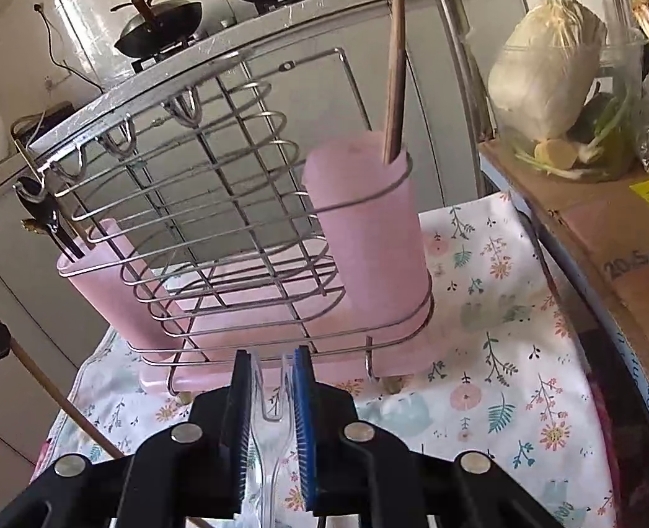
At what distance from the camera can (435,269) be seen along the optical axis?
1.155 feet

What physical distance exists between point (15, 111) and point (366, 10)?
170.7 centimetres

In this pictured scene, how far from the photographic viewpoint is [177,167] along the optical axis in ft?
3.28

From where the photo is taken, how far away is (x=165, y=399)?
13.11 inches

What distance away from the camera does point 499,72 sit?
0.34 m

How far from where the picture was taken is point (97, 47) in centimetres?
121.8

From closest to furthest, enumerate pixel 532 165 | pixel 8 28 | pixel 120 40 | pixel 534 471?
pixel 534 471 → pixel 532 165 → pixel 120 40 → pixel 8 28

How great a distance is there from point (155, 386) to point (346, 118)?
82.5cm

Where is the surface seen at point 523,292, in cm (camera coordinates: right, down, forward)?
(16.9, 2.4, 29.0)

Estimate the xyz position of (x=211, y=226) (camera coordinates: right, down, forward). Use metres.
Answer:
(-0.343, -0.116, 1.121)

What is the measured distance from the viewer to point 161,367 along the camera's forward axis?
317mm

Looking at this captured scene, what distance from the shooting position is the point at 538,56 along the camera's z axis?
0.30 m

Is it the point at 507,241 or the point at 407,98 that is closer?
the point at 507,241

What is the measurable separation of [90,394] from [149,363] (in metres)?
0.12

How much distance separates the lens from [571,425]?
19.1 cm

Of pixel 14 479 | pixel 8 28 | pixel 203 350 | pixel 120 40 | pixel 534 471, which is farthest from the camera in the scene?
pixel 8 28

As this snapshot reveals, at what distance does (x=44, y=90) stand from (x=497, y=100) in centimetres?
184.1

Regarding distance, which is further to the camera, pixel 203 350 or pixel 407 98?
pixel 407 98

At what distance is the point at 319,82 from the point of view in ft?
2.90

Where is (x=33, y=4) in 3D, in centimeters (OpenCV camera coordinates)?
(-124.5, -118.6, 102.8)

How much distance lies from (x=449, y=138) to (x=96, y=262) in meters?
0.95

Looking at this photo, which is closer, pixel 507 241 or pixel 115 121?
pixel 507 241

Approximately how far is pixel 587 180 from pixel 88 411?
59.8cm
